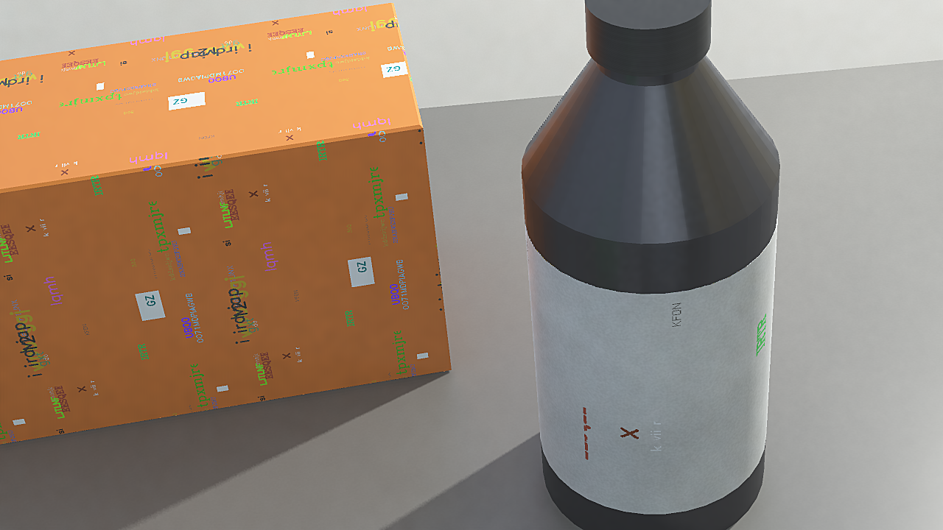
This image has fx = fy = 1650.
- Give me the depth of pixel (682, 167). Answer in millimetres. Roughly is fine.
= 395
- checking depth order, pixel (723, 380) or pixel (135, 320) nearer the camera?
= pixel (723, 380)
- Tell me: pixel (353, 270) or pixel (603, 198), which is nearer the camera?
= pixel (603, 198)
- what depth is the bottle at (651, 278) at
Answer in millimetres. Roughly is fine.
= 405
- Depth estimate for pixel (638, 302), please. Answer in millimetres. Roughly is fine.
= 410
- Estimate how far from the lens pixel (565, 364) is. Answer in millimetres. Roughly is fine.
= 438
